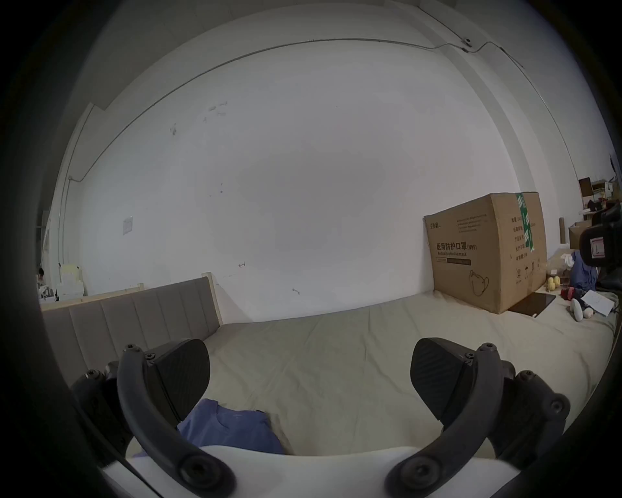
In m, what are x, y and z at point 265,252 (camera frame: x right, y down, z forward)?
(-0.294, 0.018, 1.156)

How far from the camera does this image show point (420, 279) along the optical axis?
42.62 inches

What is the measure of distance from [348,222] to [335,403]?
96.4 cm

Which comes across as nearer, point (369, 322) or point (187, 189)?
point (369, 322)

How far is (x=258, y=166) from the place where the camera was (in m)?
1.166

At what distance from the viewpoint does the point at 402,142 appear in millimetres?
1091

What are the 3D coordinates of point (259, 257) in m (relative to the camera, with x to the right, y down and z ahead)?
(-0.336, 0.050, 1.159)

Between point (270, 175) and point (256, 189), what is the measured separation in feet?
0.437

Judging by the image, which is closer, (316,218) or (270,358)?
(270,358)

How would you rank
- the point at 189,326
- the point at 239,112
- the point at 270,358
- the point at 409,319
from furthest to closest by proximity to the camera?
the point at 239,112, the point at 189,326, the point at 409,319, the point at 270,358

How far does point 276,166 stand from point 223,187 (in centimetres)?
41.8

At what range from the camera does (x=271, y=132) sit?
116.3cm

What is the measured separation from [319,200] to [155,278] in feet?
5.025

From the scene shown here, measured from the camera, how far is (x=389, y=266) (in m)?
1.100

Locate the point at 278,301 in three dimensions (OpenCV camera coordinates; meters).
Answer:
(-0.214, 0.333, 1.147)

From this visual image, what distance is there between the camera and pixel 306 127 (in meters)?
1.145

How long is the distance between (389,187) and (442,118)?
0.962 metres

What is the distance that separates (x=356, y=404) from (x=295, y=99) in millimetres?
1805

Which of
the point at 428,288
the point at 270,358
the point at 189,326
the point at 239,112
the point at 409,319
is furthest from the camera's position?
the point at 239,112

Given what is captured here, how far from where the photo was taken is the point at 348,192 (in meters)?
1.122

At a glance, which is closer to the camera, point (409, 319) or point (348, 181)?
point (409, 319)

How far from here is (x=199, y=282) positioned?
1025mm

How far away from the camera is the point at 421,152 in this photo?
1078mm
